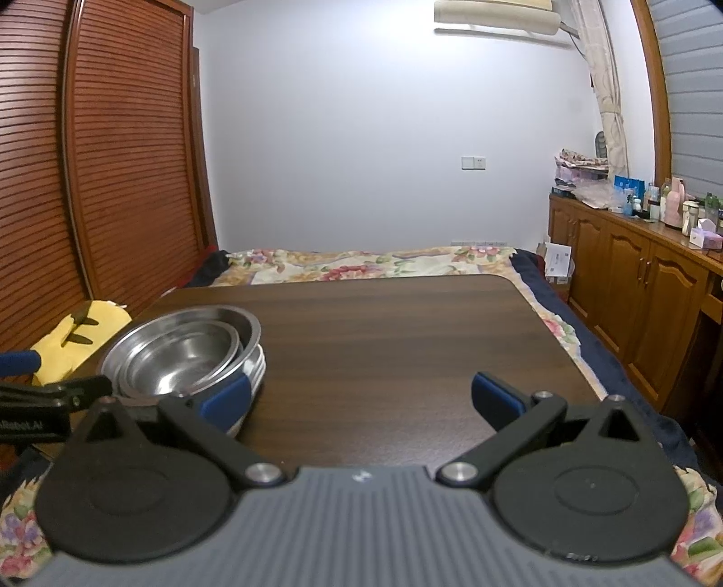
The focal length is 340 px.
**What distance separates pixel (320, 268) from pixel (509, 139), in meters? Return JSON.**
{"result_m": 1.61}

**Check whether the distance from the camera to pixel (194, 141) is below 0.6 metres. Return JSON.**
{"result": false}

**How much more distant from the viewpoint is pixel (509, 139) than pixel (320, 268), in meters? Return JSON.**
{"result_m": 0.45}

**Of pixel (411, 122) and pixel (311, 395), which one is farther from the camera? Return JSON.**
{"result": "pixel (411, 122)"}

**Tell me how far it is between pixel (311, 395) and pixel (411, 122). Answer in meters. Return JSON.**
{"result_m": 2.17}

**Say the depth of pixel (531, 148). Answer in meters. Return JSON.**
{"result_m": 1.98}

